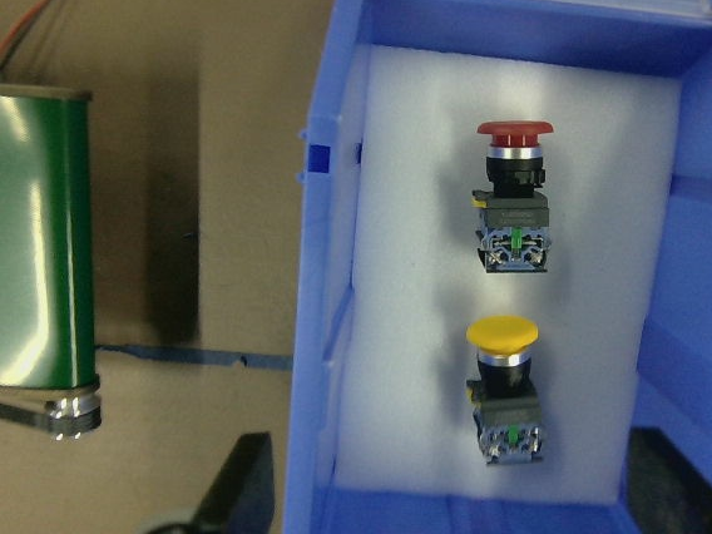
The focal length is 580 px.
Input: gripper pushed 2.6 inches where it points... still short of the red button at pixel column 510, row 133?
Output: yes
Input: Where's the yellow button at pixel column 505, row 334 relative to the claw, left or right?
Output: right
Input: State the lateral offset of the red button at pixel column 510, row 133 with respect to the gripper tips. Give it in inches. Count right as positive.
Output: +1.6
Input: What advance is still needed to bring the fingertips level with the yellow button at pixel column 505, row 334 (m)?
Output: 0.155
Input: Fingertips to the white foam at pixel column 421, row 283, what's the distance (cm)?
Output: 17.8
